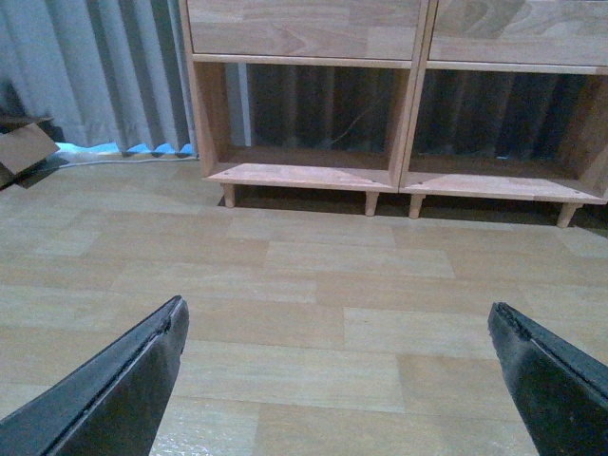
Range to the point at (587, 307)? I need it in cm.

Looks like 87.6 cm.

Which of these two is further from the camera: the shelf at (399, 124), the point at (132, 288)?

The shelf at (399, 124) sits farther back.

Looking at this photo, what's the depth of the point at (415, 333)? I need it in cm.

80.4 cm, roughly.

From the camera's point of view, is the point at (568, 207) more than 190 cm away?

No.

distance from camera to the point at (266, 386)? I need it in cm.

The point at (266, 386) sits about 68.9 cm away.

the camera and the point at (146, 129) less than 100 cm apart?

No.

